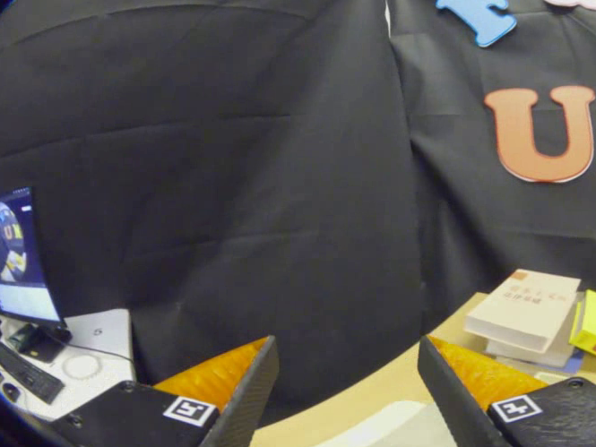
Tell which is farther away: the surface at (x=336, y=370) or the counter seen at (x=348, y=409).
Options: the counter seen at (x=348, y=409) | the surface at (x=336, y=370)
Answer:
the surface at (x=336, y=370)
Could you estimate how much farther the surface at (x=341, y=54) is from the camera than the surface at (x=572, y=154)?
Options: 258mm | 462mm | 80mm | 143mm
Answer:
258mm
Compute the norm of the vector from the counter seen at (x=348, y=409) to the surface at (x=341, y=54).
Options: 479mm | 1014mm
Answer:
1014mm
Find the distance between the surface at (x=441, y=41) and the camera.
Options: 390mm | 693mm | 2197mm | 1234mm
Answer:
693mm
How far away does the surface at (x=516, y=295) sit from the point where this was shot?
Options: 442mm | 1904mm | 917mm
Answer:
442mm
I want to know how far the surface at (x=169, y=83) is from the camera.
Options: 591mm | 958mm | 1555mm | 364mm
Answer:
591mm
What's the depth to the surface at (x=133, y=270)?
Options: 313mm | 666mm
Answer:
666mm
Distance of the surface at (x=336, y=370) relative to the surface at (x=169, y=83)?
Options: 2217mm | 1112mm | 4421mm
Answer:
1112mm
